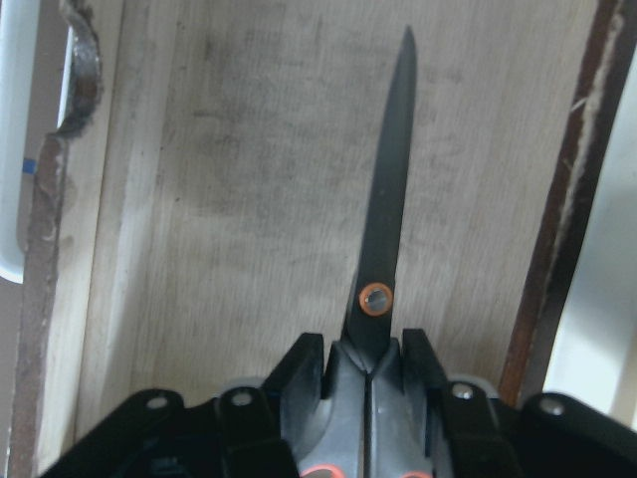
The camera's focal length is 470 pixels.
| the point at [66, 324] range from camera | 0.17 m |
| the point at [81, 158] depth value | 0.17 m |
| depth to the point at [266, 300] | 0.23 m |
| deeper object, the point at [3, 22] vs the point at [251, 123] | the point at [251, 123] |
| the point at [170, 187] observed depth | 0.22 m |
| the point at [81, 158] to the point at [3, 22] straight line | 0.06 m |
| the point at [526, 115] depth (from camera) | 0.23 m |
